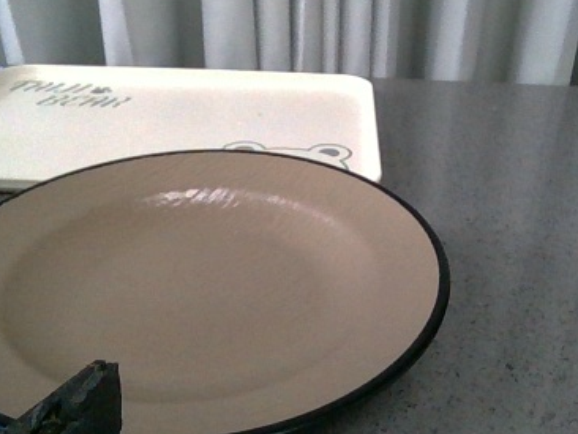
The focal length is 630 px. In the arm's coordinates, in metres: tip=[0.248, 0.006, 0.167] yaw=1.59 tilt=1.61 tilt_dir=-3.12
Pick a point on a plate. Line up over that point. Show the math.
Plate: at (256, 288)
Spot straight below the gripper: below the image
Gap right in the image ≈ -0.037 m
Gap up in the image ≈ 0.179 m
Image right, in the arm's axes = (cos(yaw), sin(yaw)) = (cos(1.59), sin(1.59)) = (-0.019, 1.000)
Image up, in the arm's axes = (-sin(yaw), cos(yaw)) = (-1.000, -0.019)
Move = gap right × image right + gap up × image up = -0.037 × (-0.019, 1.000) + 0.179 × (-1.000, -0.019) = (-0.178, -0.040) m
Target = tip + move = (0.248, 0.006) + (-0.178, -0.040) = (0.070, -0.034) m
Length of the move = √((-0.178)² + (-0.040)²) = 0.182 m
Lined up before moving (within 0.02 m)? 0.182 ≥ 0.02, so no
